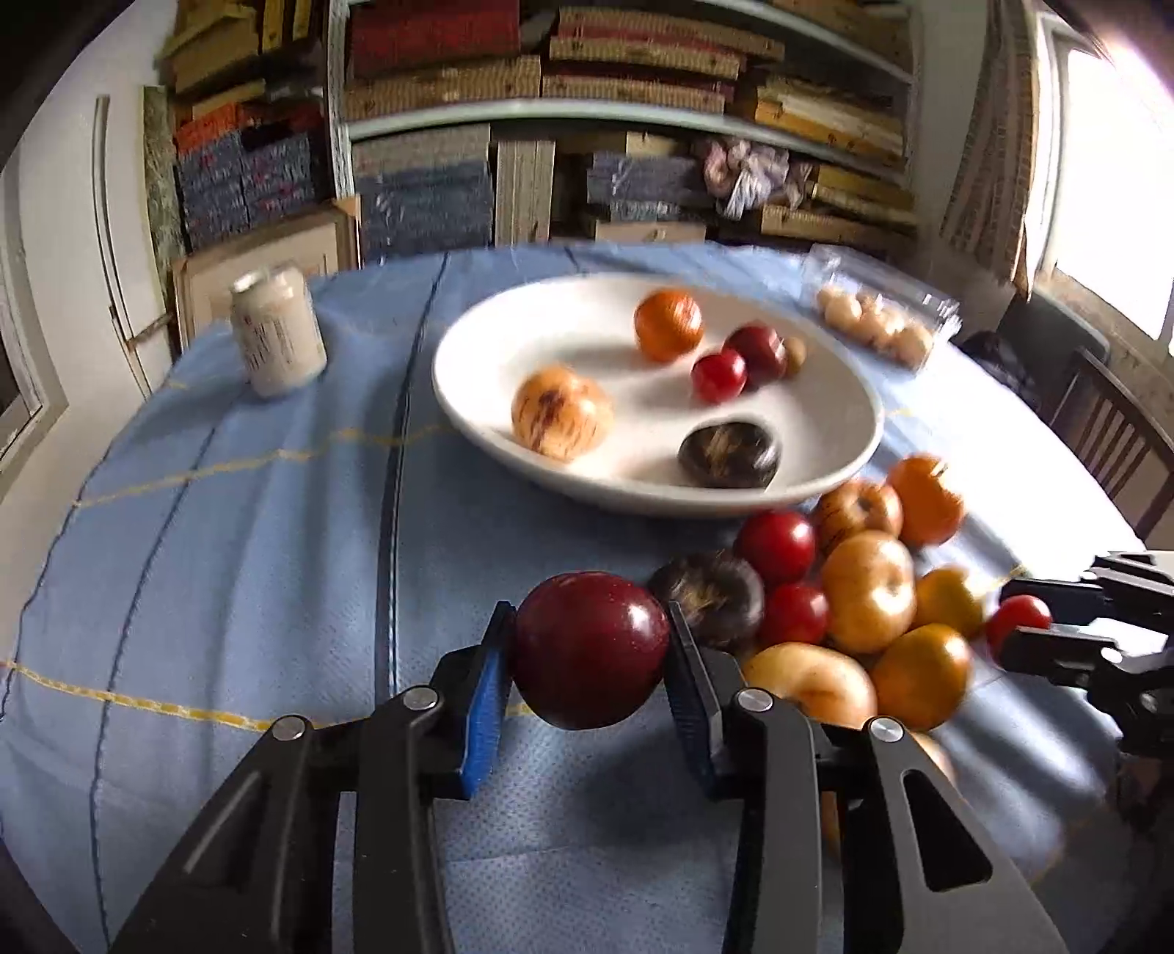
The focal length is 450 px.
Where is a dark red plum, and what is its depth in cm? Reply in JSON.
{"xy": [591, 649], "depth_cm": 9.4}
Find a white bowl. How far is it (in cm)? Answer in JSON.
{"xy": [470, 381], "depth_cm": 23.4}
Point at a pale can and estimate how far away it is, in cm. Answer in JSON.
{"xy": [276, 331], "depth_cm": 23.6}
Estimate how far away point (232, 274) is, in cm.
87.4
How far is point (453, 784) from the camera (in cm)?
6.3
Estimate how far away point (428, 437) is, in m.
0.23
